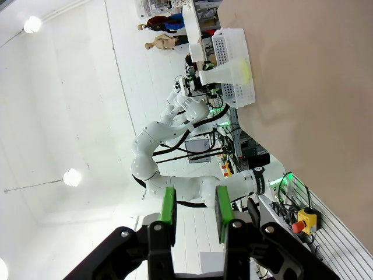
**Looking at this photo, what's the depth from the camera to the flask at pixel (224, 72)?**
0.76 m

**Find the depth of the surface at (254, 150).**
2.11 m

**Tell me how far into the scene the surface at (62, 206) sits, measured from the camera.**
4.04 m

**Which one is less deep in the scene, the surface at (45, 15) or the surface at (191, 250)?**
The surface at (191, 250)

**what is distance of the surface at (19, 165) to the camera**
3.50 m

